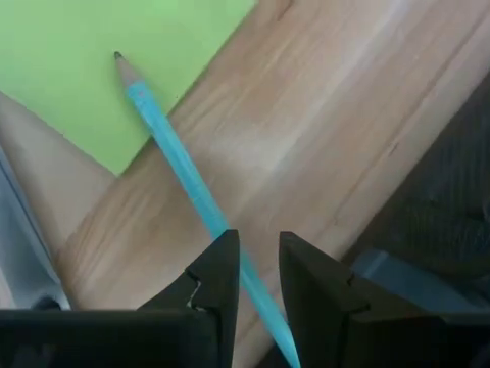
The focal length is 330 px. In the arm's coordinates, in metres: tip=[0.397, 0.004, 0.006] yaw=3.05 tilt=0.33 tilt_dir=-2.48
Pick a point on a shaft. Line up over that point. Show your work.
Shaft: pixel (205, 205)
Where the gripper would land: (242, 226)
Gap right in the picture ≈ -0.016 m
Gap up in the picture ≈ 0.010 m
Picture right, in the arm's axes = (cos(yaw), sin(yaw)) = (cos(3.05), sin(3.05)) = (-0.996, 0.091)
Picture up, in the arm's axes = (-sin(yaw), cos(yaw)) = (-0.091, -0.996)
Move = gap right · picture right + gap up · picture up = -0.016 · (-0.996, 0.091) + 0.010 · (-0.091, -0.996) = (0.015, -0.011) m
Goal = tip + move = (0.397, 0.004) + (0.015, -0.011) = (0.412, -0.007) m
Length of the move = √(0.015² + (-0.011)²) = 0.019 m
Already lined up (within 0.02 m)? 0.019 < 0.02, so yes
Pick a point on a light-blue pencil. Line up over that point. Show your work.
Light-blue pencil: pixel (176, 153)
Where the gripper would land: (242, 226)
Gap right in the picture ≈ -0.026 m
Gap up in the picture ≈ 0.029 m
Picture right, in the arm's axes = (cos(yaw), sin(yaw)) = (cos(3.05), sin(3.05)) = (-0.996, 0.091)
Picture up, in the arm's axes = (-sin(yaw), cos(yaw)) = (-0.091, -0.996)
Move = gap right · picture right + gap up · picture up = -0.026 · (-0.996, 0.091) + 0.029 · (-0.091, -0.996) = (0.023, -0.031) m
Goal = tip + move = (0.397, 0.004) + (0.023, -0.031) = (0.420, -0.027) m
Length of the move = √(0.023² + (-0.031)²) = 0.039 m
Already lined up (within 0.02 m)? 0.039 ≥ 0.02, so no
